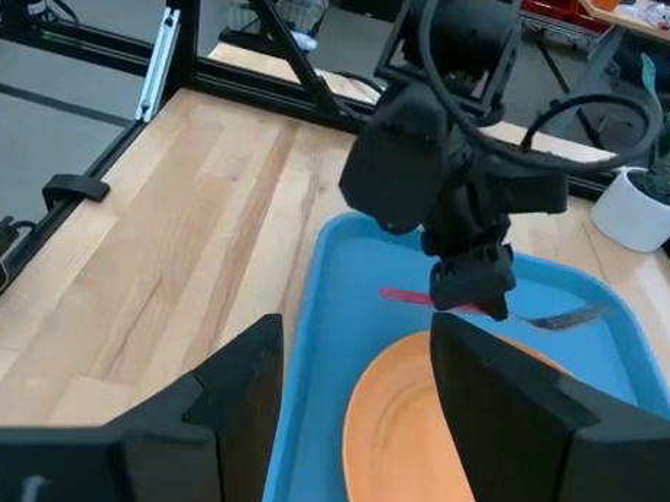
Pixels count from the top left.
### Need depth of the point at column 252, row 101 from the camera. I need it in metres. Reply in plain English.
In camera coordinates, the point at column 252, row 101 has a depth of 0.650 metres.

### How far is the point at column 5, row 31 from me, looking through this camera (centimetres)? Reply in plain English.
The point at column 5, row 31 has a depth from the camera of 62.2 centimetres.

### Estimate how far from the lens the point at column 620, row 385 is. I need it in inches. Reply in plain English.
The z-distance from the camera to the point at column 620, row 385 is 17.8 inches.

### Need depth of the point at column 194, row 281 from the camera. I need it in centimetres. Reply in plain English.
Along the camera's viewing axis, the point at column 194, row 281 is 41.6 centimetres out.

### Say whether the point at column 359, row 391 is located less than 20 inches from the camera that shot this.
Yes

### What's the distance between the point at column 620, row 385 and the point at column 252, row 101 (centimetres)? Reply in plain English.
The segment joining the point at column 620, row 385 and the point at column 252, row 101 has a length of 54.6 centimetres.

